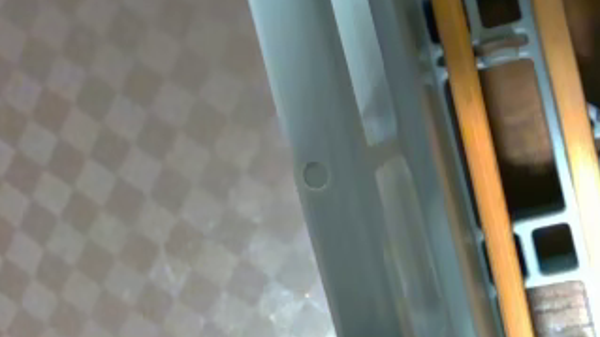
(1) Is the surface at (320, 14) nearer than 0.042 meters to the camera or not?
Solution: No.
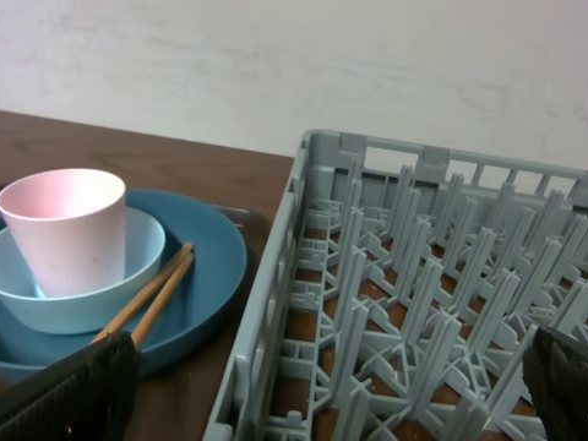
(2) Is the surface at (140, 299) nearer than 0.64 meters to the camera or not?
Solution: Yes.
